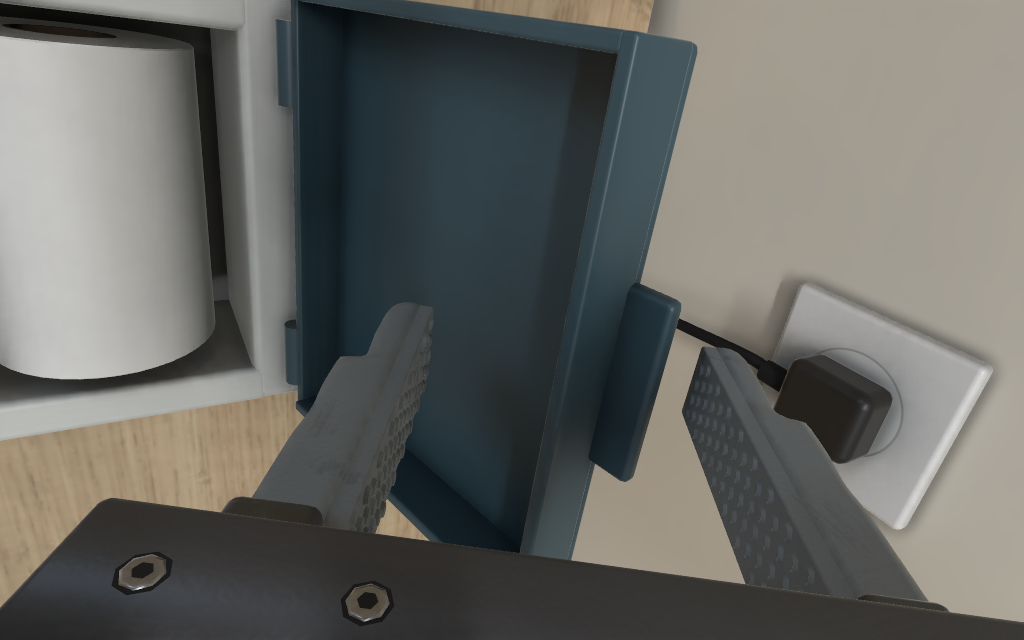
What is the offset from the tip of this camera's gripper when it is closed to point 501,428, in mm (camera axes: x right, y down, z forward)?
(-16, 22, 30)

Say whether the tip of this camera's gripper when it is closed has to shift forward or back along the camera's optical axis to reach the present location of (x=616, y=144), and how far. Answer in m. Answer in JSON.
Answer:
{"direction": "back", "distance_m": 0.041}

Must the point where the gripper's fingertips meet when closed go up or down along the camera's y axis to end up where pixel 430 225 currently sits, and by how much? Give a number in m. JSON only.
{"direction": "up", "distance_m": 0.039}

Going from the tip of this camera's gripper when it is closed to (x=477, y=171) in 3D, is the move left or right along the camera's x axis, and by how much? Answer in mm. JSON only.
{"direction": "left", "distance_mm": 22}

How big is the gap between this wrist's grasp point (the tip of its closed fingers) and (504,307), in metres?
0.026

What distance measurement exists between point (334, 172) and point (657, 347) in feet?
0.441

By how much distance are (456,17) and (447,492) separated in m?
0.145

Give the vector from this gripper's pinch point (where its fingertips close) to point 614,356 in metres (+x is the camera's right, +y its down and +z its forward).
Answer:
(0.012, -0.002, -0.009)

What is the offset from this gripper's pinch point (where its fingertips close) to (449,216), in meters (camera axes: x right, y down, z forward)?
(-0.031, -0.040, 0.025)

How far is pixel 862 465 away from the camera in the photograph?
0.274 meters

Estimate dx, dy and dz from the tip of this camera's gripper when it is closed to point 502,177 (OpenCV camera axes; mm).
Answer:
(-15, -47, 6)

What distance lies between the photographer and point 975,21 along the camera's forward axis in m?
0.227

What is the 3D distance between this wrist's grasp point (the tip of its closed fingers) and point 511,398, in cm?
2.9

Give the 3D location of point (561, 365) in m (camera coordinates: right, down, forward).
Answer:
(0.011, 0.010, 0.133)

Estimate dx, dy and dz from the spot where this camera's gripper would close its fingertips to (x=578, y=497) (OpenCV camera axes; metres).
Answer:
(0.005, 0.037, 0.010)

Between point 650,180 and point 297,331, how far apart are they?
15.5 cm

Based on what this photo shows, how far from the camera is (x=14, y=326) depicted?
19.2cm

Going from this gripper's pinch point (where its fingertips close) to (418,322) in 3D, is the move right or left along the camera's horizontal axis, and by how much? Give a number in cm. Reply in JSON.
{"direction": "left", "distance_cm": 3.4}

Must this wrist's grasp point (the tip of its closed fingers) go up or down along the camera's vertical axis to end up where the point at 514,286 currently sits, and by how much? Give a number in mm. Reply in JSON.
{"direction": "up", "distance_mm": 19}

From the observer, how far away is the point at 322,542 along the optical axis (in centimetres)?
6.2
